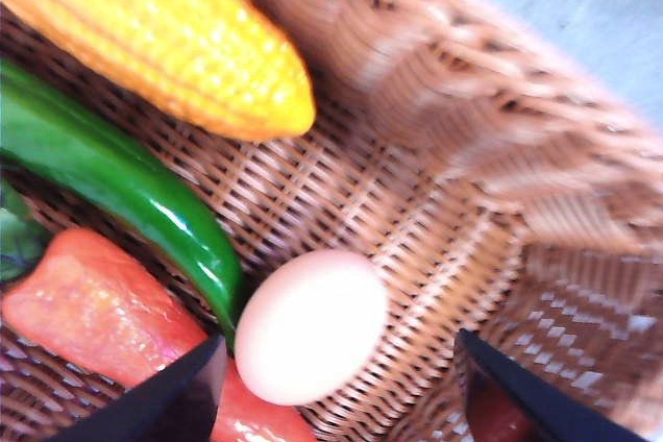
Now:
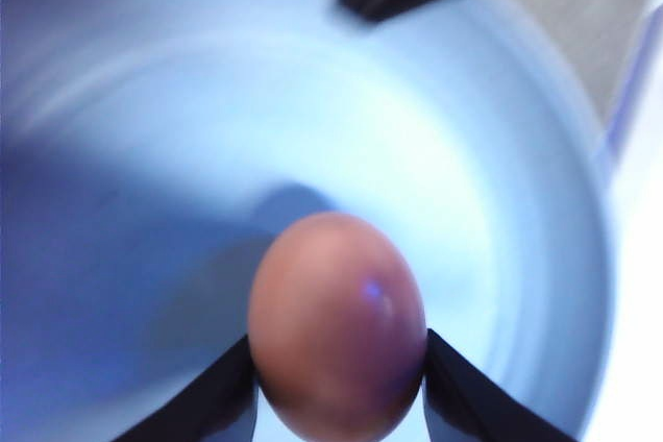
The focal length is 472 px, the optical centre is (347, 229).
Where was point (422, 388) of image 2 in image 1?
on the gripper
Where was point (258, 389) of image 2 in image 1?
on the gripper
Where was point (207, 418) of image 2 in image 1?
on the gripper
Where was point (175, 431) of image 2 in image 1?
on the gripper
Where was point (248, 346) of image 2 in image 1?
on the gripper
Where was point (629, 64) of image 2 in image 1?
out of view
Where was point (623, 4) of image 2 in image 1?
out of view
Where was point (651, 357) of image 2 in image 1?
out of view
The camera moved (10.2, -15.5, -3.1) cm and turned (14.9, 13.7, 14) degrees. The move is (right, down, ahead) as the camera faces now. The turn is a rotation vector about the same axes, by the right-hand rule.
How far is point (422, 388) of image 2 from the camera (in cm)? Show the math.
Same point in image 1: it moves with the camera, so can't triangulate
Depth by eye ≈ 11.3 cm
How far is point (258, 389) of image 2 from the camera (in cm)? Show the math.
Same point in image 1: it moves with the camera, so can't triangulate
Depth by eye ≈ 11.2 cm
